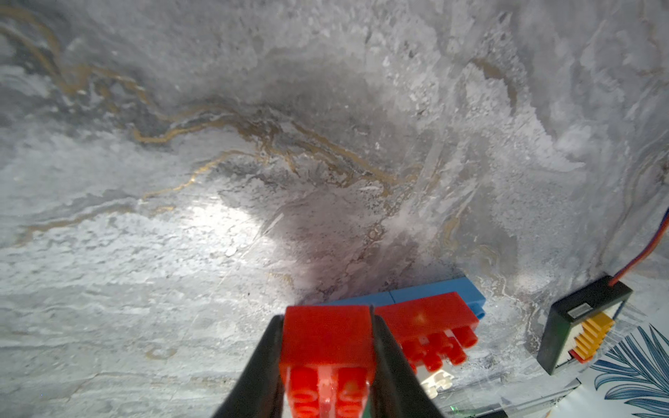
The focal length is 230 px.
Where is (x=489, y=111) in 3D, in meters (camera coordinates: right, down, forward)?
(0.075, -0.038, 0.110)

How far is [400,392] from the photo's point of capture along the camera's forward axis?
0.201ft

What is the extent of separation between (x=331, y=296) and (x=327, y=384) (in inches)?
2.30

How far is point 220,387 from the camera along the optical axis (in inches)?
6.38

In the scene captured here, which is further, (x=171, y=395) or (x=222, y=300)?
(x=171, y=395)

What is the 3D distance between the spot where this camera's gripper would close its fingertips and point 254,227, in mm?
52

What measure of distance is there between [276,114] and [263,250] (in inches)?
2.42

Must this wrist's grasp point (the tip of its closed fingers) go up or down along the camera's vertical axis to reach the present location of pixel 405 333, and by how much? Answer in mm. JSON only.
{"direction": "down", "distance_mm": 21}

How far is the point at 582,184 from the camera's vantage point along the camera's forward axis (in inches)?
6.09

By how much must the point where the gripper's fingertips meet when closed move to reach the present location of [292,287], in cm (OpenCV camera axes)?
(-2.1, -0.3, 3.7)

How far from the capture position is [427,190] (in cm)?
12.3

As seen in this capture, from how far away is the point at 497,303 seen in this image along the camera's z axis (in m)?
0.205

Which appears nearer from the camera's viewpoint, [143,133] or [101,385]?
[143,133]

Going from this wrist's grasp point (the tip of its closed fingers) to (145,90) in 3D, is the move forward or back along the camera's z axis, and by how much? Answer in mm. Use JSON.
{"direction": "back", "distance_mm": 21}

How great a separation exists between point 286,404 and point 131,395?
0.105 metres

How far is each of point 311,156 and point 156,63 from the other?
57 millimetres

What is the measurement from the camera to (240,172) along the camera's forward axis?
0.094 metres

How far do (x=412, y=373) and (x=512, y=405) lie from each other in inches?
21.04

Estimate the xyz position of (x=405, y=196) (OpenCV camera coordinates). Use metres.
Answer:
(0.039, -0.001, 0.121)

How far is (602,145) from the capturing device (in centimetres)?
14.1

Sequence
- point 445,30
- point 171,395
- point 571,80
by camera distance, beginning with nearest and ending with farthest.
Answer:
point 445,30, point 571,80, point 171,395

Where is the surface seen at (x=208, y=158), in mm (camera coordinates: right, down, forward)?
(-46, -14, 89)

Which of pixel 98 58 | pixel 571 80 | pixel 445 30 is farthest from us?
pixel 571 80

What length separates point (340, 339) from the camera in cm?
8.8

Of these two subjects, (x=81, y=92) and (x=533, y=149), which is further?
(x=533, y=149)

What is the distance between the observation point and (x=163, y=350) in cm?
13.0
